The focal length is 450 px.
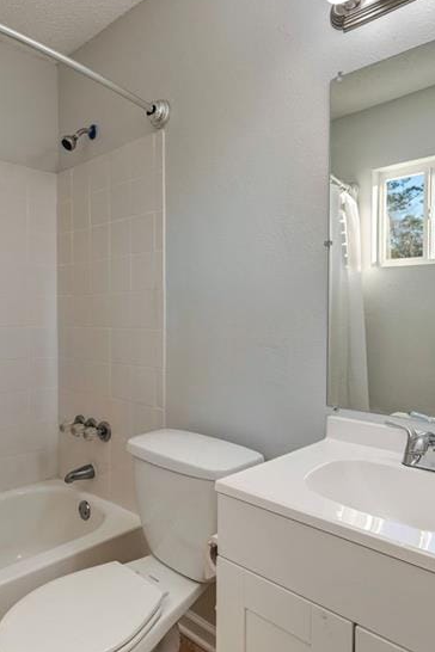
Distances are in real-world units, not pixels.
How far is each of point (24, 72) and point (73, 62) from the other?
90 cm

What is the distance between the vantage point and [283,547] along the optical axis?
2.72 ft

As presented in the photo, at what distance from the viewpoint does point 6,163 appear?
7.15 feet

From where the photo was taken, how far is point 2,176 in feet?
7.09

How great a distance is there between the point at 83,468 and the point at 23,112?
1.71 metres

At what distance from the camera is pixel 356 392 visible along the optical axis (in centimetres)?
122

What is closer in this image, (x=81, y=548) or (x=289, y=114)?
(x=289, y=114)

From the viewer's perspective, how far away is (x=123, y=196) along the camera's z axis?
196 centimetres

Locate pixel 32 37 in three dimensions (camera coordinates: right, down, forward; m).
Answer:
(-0.83, -1.29, 2.11)

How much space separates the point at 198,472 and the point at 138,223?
1079 millimetres

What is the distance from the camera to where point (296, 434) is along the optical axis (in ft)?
4.43

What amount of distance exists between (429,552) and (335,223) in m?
0.87

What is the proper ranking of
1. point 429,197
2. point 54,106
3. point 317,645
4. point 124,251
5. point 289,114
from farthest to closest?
point 54,106, point 124,251, point 289,114, point 429,197, point 317,645

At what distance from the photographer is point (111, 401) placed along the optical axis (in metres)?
2.01

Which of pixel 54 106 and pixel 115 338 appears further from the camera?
pixel 54 106

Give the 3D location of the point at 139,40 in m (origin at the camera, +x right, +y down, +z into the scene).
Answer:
(-0.32, -1.15, 1.89)

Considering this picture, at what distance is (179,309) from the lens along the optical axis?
1713 mm

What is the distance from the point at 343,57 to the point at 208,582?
5.00ft

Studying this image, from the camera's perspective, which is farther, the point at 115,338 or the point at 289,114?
the point at 115,338

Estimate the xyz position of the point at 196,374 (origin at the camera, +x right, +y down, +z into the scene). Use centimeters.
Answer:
(-8, 18, 165)

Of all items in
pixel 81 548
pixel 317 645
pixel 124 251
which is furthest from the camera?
pixel 124 251

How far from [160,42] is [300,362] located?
136cm

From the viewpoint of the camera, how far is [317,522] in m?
0.77
